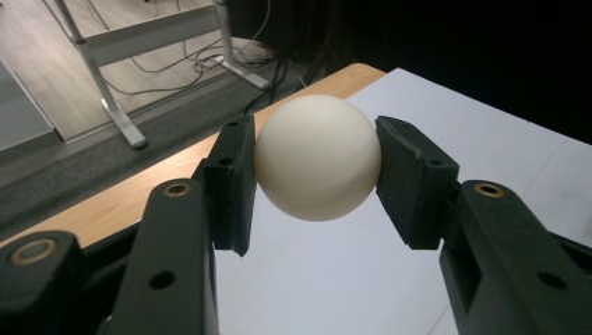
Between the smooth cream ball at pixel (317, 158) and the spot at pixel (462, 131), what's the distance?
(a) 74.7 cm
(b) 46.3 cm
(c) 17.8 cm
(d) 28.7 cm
b
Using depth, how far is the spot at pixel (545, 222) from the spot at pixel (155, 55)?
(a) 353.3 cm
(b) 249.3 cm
b
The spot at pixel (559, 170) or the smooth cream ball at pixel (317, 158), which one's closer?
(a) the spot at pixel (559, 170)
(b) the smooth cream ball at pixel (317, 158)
b
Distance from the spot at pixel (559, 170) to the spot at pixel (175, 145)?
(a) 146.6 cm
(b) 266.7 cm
a
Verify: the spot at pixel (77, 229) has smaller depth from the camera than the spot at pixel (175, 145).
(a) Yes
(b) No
a
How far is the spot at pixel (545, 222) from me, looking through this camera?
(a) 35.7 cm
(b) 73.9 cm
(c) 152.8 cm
a
